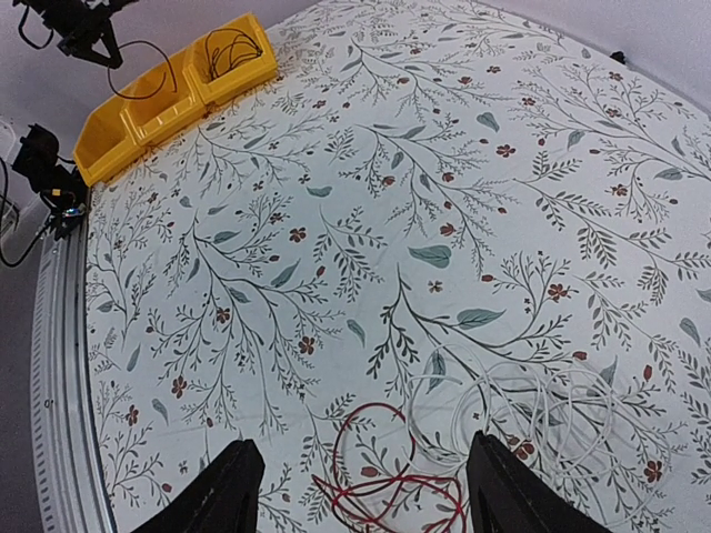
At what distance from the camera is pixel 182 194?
0.425m

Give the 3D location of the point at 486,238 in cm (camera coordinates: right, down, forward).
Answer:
(9.7, -1.9, 27.3)

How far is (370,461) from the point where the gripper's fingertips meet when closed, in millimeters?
142

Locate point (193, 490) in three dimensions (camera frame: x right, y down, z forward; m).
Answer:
(-0.035, 0.048, 0.066)

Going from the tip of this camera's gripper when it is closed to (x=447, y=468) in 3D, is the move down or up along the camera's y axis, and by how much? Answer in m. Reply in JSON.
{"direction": "down", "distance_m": 0.069}

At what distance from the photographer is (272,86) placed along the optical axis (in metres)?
0.502

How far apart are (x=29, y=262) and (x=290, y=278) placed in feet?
1.882

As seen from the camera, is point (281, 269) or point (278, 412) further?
point (281, 269)

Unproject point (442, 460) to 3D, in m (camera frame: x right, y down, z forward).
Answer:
(0.052, 0.118, 0.203)

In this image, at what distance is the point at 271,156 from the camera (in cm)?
40.6

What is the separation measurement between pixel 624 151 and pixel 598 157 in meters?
0.030

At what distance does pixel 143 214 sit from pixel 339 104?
0.283 metres

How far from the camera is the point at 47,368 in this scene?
1.155 feet

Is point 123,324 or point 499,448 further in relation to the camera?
point 123,324

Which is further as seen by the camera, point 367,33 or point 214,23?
point 214,23

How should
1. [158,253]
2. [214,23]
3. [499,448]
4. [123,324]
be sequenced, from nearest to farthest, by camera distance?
[499,448] < [123,324] < [158,253] < [214,23]

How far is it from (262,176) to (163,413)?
25.7cm

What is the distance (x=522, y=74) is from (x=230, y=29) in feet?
1.563

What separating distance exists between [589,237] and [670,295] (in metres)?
0.077

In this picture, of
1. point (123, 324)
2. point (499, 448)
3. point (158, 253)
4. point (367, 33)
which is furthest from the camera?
point (367, 33)

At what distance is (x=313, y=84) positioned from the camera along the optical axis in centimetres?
46.5

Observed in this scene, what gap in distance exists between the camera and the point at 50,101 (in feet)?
1.877

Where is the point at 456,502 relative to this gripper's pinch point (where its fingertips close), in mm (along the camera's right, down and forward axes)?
(57, 88, 94)

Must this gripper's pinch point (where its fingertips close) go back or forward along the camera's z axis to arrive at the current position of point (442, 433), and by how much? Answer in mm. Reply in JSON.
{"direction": "forward", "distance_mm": 119}

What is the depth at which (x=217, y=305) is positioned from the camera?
0.317 metres

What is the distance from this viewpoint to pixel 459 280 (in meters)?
0.262

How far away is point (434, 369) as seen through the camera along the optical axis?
235 mm
